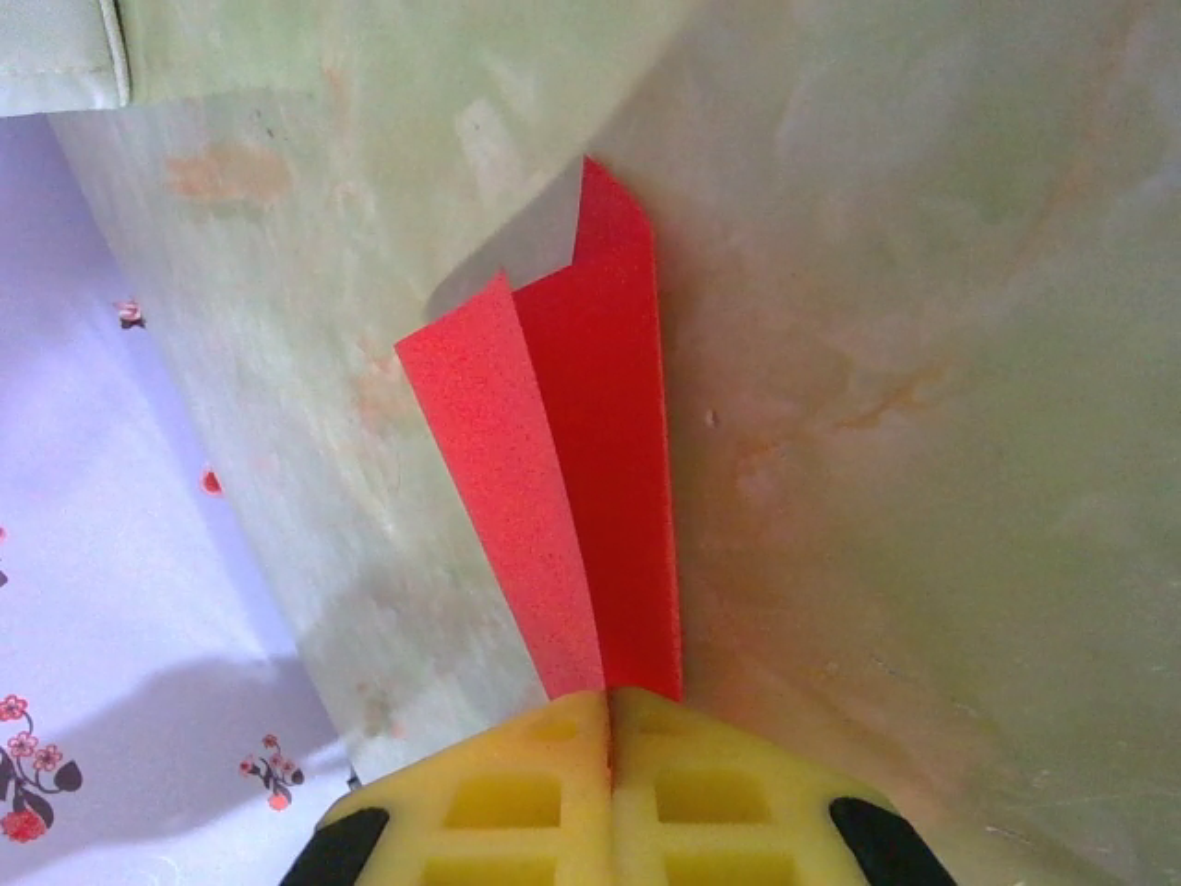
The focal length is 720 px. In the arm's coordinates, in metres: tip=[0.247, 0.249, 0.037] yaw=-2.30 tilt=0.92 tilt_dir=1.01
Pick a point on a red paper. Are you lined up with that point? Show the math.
Red paper: at (580, 419)
Going straight down, the gripper lands at: (742, 633)
Error right in the picture ~ -0.023 m
Error up in the picture ~ 0.030 m
Picture right, in the arm's axes = (cos(yaw), sin(yaw)) = (cos(-2.30), sin(-2.30)) = (-0.666, -0.746)
Picture up, in the arm's axes = (-sin(yaw), cos(yaw)) = (0.746, -0.666)
Move = error right * picture right + error up * picture up = -0.023 * (-0.666, -0.746) + 0.030 * (0.746, -0.666) = (0.038, -0.003) m
Target = tip + move = (0.247, 0.249) + (0.038, -0.003) = (0.285, 0.246) m
Distance to move = sqrt(0.038**2 + (-0.003)**2) = 0.038 m
Lined up (within 0.02 m)? 0.038 >= 0.02, so no
